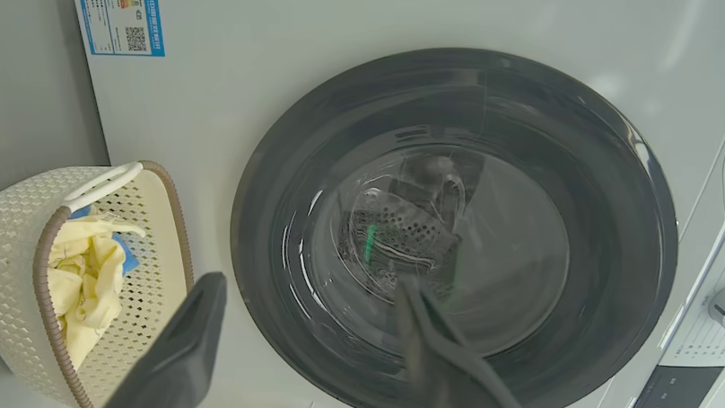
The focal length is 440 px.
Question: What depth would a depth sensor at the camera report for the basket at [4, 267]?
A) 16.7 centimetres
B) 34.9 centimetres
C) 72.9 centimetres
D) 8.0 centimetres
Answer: B) 34.9 centimetres

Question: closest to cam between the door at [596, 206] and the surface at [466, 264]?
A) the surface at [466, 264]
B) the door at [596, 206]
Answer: B) the door at [596, 206]

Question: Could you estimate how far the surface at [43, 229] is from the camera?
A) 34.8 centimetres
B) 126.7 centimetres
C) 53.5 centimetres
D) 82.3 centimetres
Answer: A) 34.8 centimetres

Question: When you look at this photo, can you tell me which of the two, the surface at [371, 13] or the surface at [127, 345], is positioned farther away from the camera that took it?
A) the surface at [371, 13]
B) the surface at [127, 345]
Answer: B) the surface at [127, 345]

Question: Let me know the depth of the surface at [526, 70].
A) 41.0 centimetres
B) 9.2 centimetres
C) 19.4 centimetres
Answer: A) 41.0 centimetres

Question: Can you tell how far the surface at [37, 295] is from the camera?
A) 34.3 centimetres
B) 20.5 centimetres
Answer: A) 34.3 centimetres

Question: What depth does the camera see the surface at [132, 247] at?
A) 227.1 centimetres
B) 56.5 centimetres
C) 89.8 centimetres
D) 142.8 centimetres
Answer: B) 56.5 centimetres

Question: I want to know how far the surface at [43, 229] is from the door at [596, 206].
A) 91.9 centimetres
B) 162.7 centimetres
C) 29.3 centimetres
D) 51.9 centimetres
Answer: D) 51.9 centimetres

